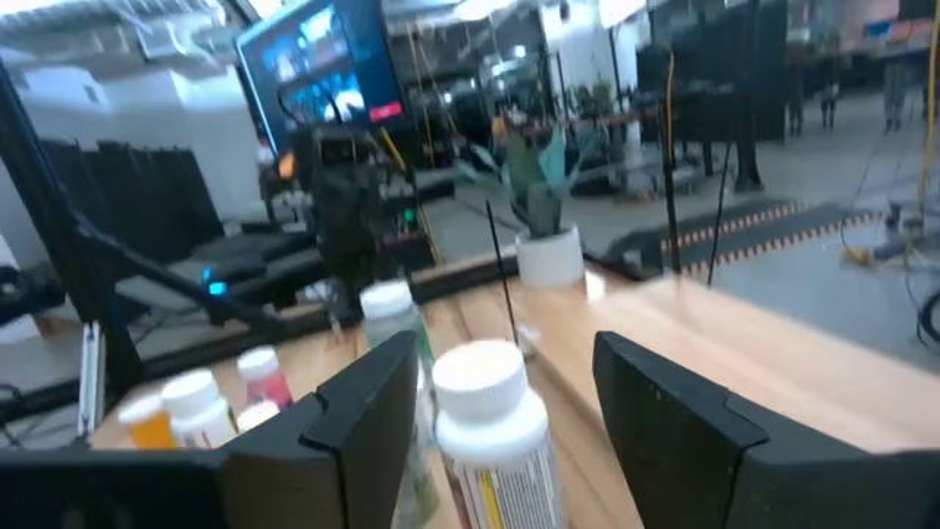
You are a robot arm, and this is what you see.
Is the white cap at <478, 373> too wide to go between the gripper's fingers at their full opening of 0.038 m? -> Yes
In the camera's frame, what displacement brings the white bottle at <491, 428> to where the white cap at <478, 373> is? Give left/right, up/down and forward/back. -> Left by 0.007 m, up by 0.027 m, forward by 0.006 m
